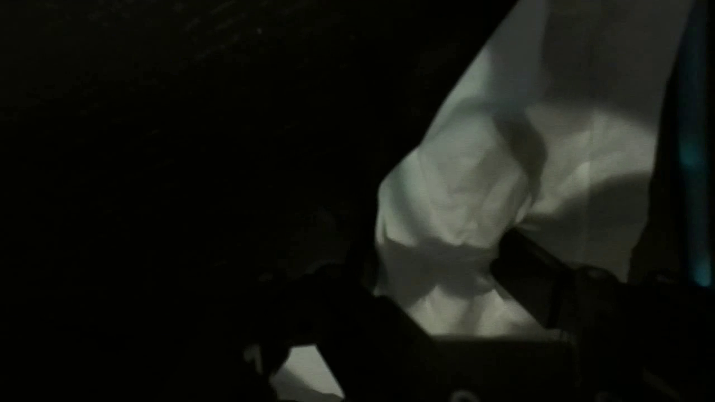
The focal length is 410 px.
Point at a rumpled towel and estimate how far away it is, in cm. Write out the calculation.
Pixel: (468, 196)
Edge pixels: (424, 138), (647, 186)
Span in the image = √((647 − 424)² + (186 − 138)²) = 228 px
True span ≈ 7.5 cm
Depth = focal length × true span / span in the image = 410 × 7.5 / 228 = 13.5 cm
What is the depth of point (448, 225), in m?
0.140
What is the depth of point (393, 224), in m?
0.146
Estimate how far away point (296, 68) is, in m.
0.117
